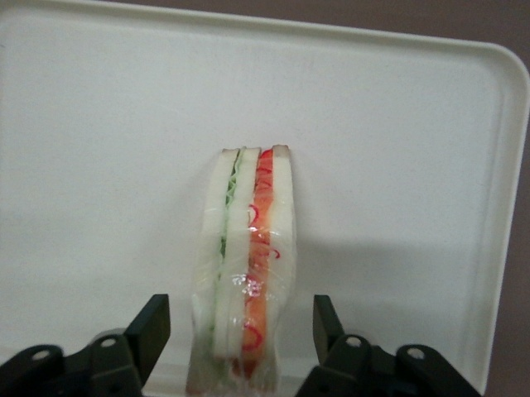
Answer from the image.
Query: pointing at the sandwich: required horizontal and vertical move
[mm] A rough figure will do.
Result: 2 mm right, then 21 mm up
